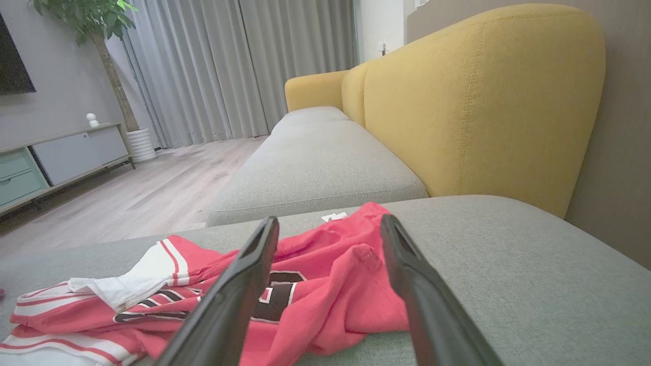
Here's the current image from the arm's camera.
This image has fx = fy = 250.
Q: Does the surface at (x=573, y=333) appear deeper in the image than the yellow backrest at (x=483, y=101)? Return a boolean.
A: false
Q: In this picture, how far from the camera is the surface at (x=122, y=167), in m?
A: 2.786 metres
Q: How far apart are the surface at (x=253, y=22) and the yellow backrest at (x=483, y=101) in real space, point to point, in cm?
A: 346.3 centimetres
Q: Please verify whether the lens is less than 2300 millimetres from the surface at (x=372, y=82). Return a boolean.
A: true
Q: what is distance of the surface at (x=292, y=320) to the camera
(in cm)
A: 18.0 centimetres
